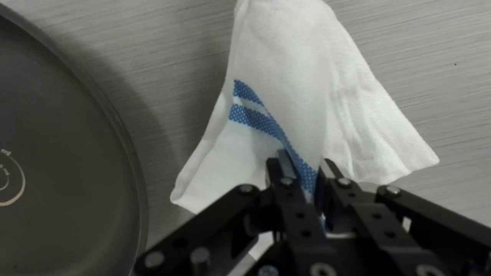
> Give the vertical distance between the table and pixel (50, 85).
0.0 cm
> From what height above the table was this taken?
23.9 cm
